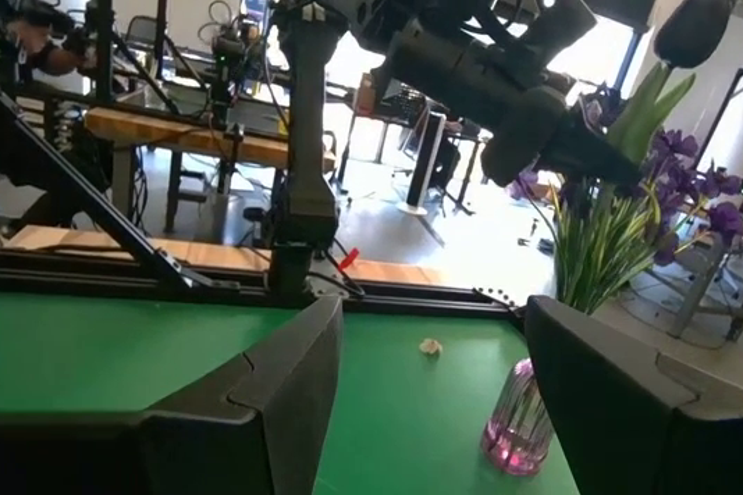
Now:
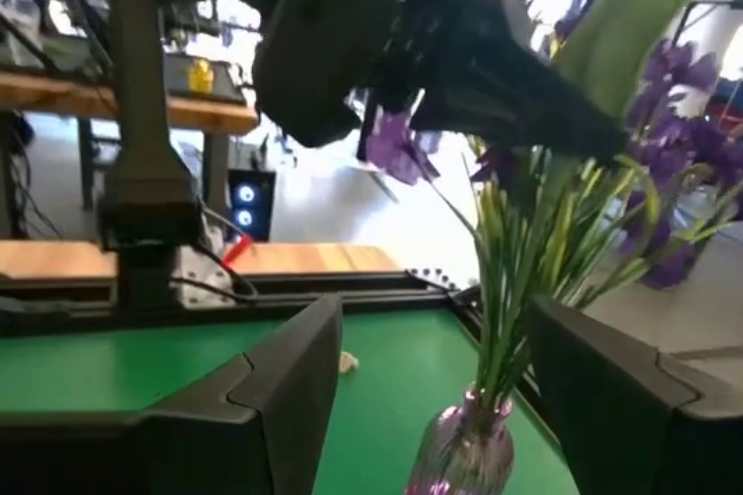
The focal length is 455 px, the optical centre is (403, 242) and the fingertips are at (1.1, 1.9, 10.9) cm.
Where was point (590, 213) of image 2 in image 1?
[620, 230]
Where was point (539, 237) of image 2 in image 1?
[589, 242]
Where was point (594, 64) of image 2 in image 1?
[627, 136]
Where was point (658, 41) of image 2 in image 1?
[660, 126]
